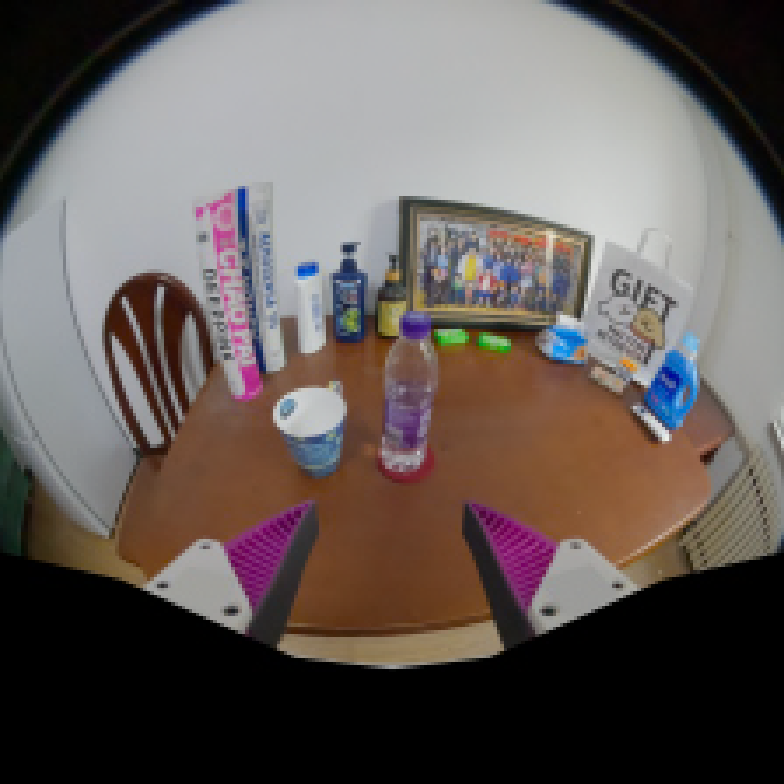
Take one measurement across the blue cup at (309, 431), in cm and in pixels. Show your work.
Real size ≈ 11.5 cm
Opposite edges: (309, 390), (309, 474)
Apparent size = 474 - 390 = 84 px
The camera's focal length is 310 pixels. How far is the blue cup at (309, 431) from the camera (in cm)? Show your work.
Depth = focal length · real size / apparent size = 310 · 11.5 / 84 = 42.4 cm
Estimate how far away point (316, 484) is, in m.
0.411
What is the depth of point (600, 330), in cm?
72.2
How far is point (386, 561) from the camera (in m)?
0.327
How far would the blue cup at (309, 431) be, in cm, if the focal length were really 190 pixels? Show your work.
Depth = focal length · real size / apparent size = 190 · 11.5 / 84 = 26.0 cm
